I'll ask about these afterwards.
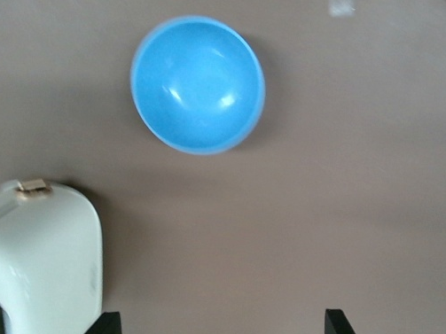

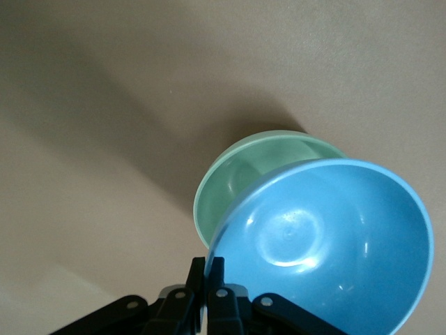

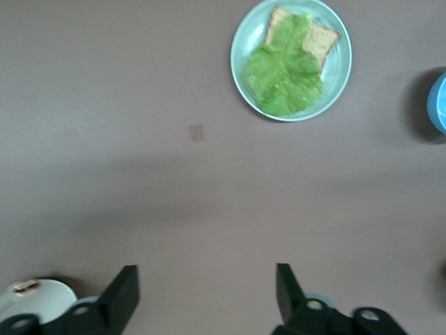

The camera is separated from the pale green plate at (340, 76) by 45.6 cm.
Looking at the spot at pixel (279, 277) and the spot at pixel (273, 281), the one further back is the spot at pixel (273, 281).
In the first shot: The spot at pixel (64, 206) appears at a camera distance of 41.5 cm.
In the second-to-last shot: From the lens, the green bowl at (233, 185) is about 24.1 cm away.
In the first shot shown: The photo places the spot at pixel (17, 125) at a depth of 44.6 cm.
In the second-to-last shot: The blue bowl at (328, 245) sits 19.5 cm from the camera.
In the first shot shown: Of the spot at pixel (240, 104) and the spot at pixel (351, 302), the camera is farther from the spot at pixel (351, 302).
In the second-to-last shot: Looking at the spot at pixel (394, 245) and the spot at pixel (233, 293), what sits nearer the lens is the spot at pixel (233, 293).
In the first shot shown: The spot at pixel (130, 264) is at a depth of 49.5 cm.
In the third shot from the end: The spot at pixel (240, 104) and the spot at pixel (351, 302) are 33.2 cm apart.
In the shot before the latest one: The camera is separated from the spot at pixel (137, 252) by 30.9 cm.
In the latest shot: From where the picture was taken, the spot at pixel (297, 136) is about 48.7 cm away.
